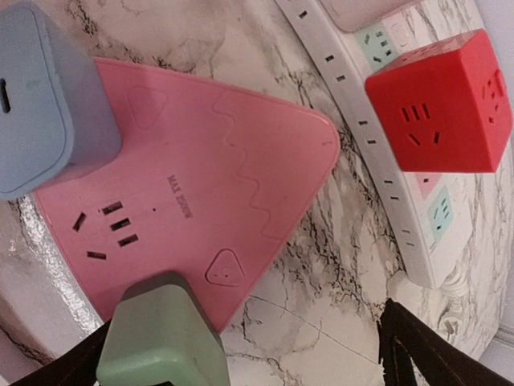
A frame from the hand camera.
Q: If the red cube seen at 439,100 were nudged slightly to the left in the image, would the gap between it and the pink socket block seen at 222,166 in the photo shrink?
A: yes
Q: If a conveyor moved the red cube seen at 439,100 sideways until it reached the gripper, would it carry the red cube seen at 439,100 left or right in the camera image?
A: left
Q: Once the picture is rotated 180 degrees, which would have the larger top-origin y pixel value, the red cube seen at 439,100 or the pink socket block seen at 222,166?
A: the red cube
